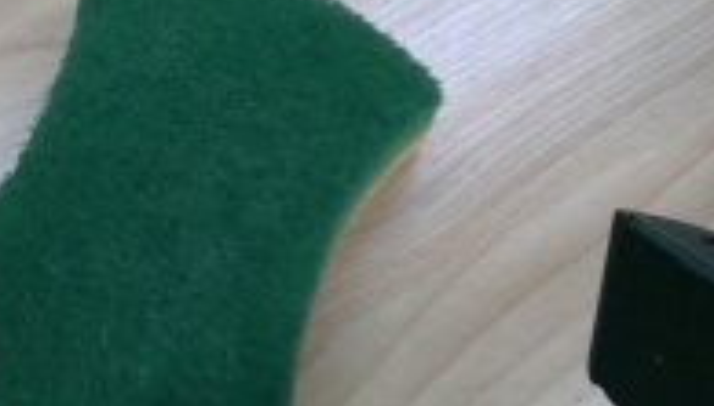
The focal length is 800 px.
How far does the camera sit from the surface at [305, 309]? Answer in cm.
It's 14.1 cm away.
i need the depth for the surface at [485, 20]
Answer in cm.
Depth: 19.4 cm.
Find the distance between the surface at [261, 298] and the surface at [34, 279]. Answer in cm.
The distance is about 3.9 cm.
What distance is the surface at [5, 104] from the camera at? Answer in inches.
The surface at [5, 104] sits about 6.6 in away.
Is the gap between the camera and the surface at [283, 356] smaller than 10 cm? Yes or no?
No
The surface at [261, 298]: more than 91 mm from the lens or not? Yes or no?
Yes
